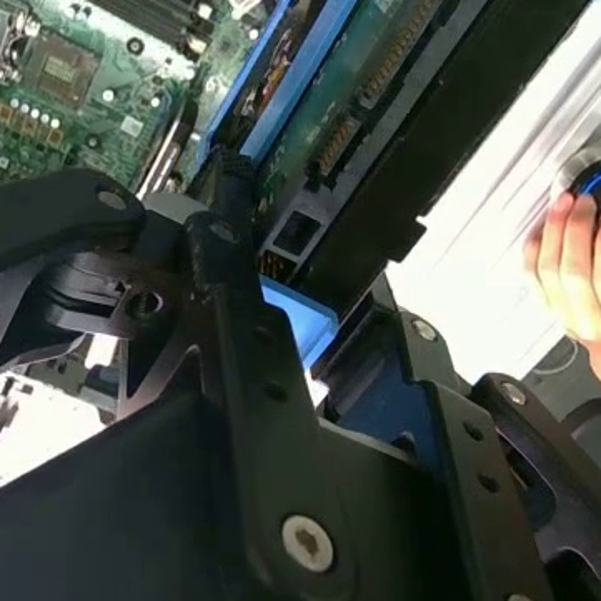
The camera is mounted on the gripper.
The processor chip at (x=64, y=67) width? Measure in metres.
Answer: 0.041 metres.
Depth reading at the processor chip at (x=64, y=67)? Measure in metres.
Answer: 0.431 metres.
